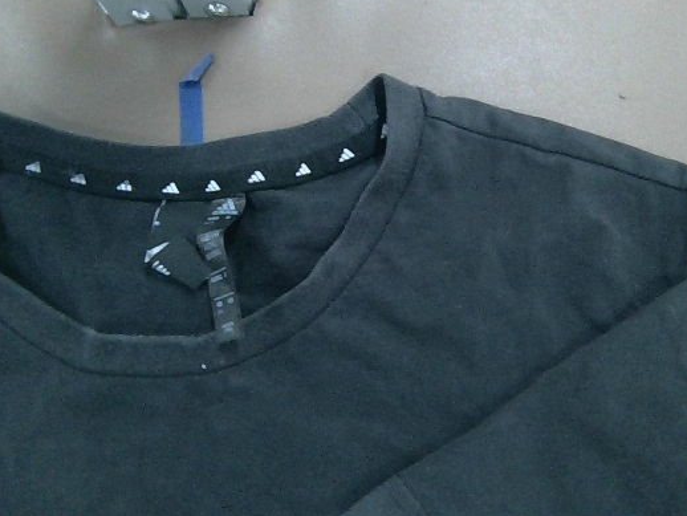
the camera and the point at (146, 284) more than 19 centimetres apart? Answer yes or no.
yes

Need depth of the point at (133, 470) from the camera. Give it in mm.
Roughly 235 millimetres.

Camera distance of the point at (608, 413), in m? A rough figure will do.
The point at (608, 413) sits about 0.23 metres away.

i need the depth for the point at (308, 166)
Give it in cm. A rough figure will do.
Approximately 26 centimetres.

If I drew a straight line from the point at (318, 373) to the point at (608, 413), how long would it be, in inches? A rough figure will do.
Looks like 4 inches.

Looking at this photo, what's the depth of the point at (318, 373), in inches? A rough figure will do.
Roughly 9 inches from the viewpoint.

